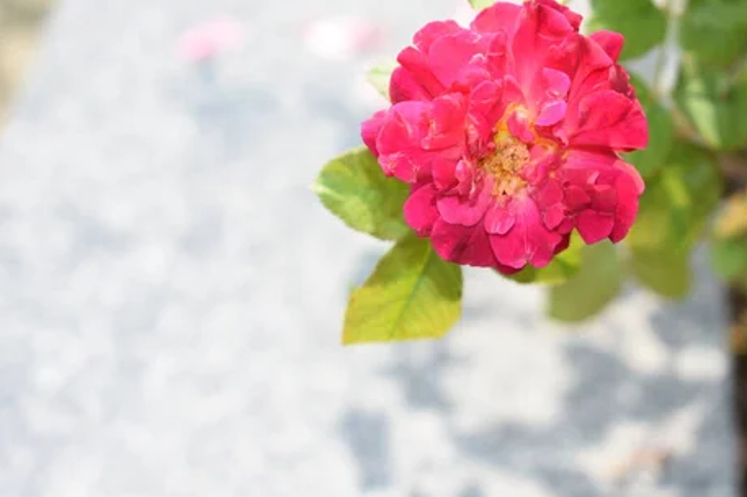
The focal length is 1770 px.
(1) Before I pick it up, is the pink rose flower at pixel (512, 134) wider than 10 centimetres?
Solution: no
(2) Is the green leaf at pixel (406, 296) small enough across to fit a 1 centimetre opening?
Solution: no
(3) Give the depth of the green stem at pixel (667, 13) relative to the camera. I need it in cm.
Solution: 47.5 centimetres
